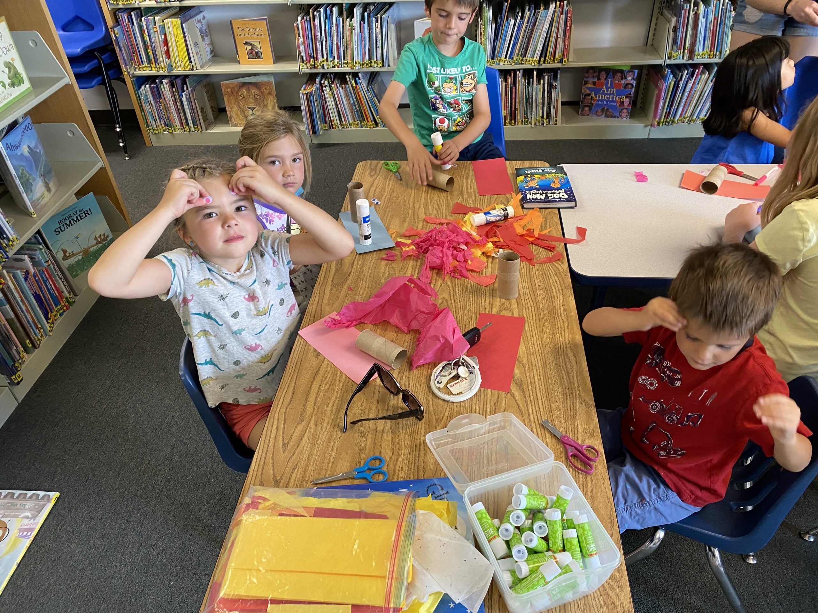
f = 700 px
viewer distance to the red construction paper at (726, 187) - 165.9 cm
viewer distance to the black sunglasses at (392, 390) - 112.7 cm
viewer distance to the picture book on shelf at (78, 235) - 227.5 cm
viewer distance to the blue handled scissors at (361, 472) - 103.2 cm
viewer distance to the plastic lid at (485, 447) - 105.0 cm
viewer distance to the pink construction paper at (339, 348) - 124.7 cm
